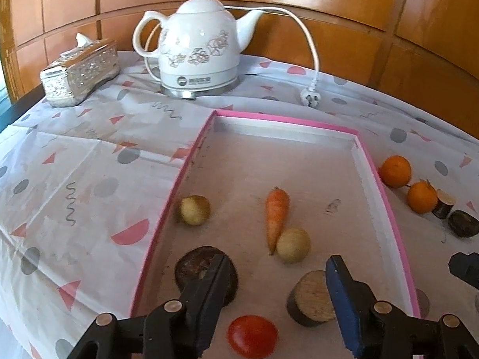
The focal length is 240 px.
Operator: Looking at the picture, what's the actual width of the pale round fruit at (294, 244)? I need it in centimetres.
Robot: 2.6 centimetres.
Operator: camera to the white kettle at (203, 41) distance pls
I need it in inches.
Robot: 11.9 inches.
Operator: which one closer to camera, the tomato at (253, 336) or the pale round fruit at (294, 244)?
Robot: The tomato.
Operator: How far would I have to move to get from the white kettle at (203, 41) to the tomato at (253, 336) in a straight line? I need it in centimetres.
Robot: 37.8 centimetres.
